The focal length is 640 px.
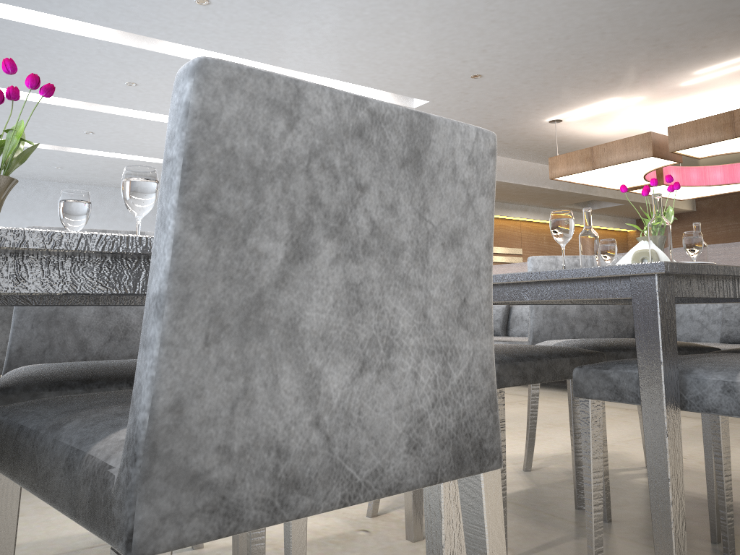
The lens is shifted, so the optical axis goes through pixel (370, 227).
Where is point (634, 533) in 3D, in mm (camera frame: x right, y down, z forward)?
(665, 770, 1605)

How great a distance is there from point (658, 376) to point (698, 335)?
367 centimetres

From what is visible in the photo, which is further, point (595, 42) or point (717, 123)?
point (717, 123)

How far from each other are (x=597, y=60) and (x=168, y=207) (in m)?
5.06

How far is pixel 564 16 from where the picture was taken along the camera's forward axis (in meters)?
4.24

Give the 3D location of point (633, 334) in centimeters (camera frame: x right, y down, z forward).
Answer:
(95, 39, 230)

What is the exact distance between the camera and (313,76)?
5.50 metres

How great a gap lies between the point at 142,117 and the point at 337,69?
2.36m

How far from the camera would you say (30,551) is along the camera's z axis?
153 centimetres

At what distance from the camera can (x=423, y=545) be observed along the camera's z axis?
1.54m

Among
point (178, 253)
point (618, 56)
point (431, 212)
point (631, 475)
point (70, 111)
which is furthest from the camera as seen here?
point (70, 111)

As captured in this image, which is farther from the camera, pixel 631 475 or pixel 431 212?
pixel 631 475

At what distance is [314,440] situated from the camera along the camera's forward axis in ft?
1.84

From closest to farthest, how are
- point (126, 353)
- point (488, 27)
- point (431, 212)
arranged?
point (431, 212) → point (126, 353) → point (488, 27)

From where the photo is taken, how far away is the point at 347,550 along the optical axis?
4.96 ft

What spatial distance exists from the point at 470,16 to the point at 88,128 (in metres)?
4.36

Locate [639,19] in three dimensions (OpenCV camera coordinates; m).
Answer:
(1.82, -1.40, 4.31)

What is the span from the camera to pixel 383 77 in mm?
5312

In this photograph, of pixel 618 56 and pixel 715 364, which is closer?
pixel 715 364

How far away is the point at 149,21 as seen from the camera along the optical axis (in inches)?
167

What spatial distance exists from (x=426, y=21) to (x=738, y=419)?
118 inches

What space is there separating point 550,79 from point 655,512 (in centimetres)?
478

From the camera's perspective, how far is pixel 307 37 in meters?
4.52
